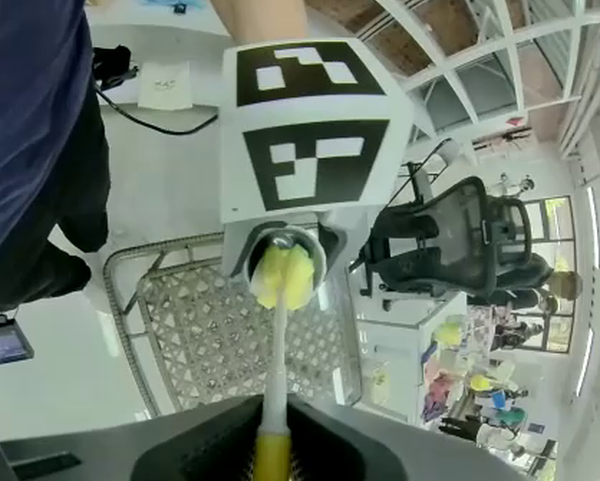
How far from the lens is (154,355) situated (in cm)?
30.9

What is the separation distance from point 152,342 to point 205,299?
136 mm

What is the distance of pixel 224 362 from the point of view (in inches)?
15.35

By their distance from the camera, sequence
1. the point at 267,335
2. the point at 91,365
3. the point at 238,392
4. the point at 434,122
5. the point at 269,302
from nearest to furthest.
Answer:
1. the point at 269,302
2. the point at 238,392
3. the point at 267,335
4. the point at 91,365
5. the point at 434,122

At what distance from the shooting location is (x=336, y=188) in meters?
0.100

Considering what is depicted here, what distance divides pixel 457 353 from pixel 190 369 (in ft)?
3.458

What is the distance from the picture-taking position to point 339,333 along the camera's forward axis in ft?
2.046

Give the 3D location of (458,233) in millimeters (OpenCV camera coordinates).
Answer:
(708, -57, 886)

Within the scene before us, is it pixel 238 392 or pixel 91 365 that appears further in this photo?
pixel 91 365

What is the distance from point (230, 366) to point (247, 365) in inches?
1.67

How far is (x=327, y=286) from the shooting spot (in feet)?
2.127

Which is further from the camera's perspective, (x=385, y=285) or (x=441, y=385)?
(x=385, y=285)

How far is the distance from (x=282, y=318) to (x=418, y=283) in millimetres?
1168

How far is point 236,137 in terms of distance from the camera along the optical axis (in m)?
0.070

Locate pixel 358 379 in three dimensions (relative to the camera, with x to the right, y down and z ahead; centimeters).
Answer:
(20.6, 45.3, 62.1)

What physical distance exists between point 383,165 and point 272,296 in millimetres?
129

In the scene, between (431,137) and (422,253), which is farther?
(431,137)

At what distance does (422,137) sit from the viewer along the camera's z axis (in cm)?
196.3

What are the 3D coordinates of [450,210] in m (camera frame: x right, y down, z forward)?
(0.684, -0.160, 0.923)

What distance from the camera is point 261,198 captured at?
0.100m

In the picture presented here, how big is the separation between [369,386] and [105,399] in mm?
1663

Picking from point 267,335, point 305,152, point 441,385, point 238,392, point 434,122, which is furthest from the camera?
point 434,122

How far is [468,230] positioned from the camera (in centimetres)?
83.5
